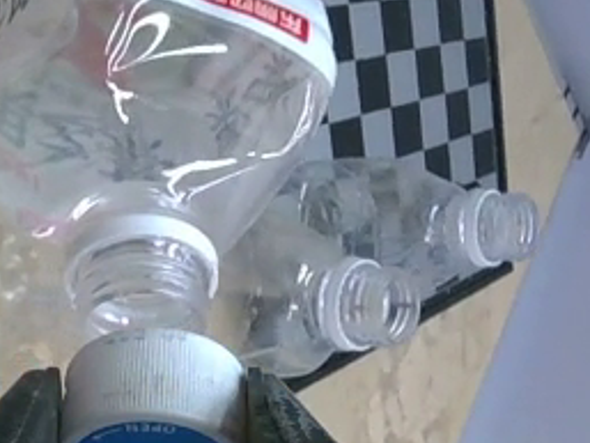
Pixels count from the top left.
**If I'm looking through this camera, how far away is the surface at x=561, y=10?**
Approximately 90.0 cm.

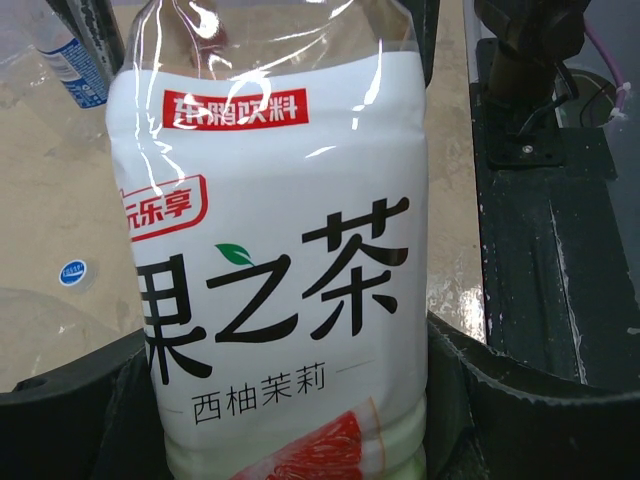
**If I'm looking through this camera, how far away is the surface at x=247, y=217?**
Approximately 7.2 cm.

